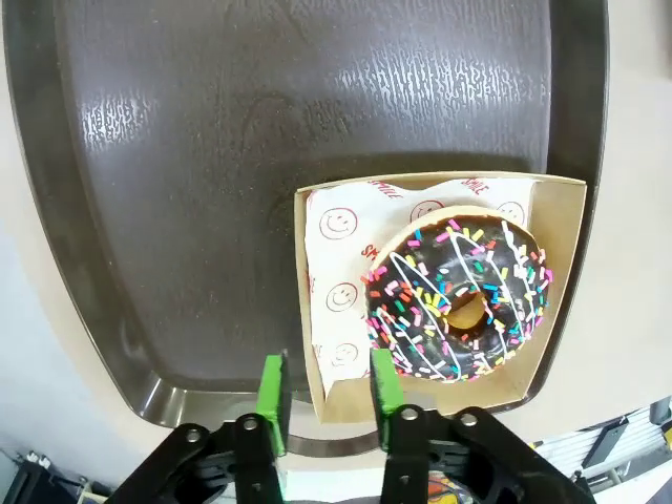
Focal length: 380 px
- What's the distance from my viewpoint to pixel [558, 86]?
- approximately 151 millimetres
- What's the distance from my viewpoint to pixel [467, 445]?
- approximately 87 millimetres
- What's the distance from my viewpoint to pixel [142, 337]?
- approximately 227 millimetres
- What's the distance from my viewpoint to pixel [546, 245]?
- approximately 175 millimetres
